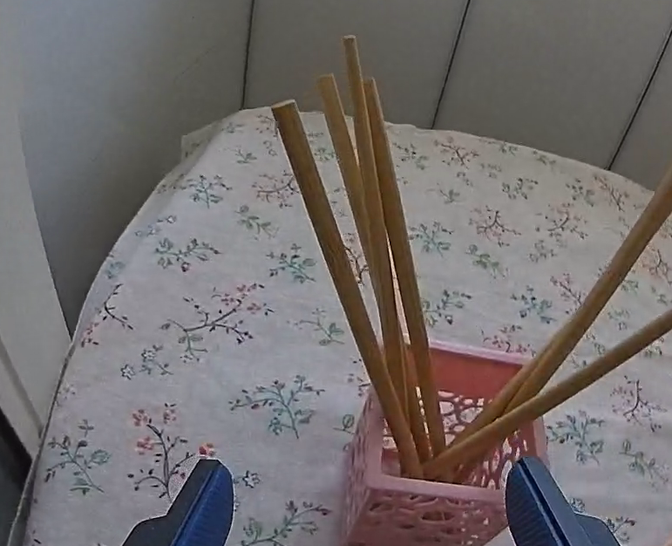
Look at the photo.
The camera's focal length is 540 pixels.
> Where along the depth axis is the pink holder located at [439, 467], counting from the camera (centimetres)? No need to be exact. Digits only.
22
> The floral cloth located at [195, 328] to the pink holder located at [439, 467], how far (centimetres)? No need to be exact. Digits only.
20
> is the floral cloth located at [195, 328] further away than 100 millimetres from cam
yes
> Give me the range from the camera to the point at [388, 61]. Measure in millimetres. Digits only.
1005
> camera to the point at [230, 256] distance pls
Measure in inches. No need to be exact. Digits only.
16
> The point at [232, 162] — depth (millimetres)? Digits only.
496
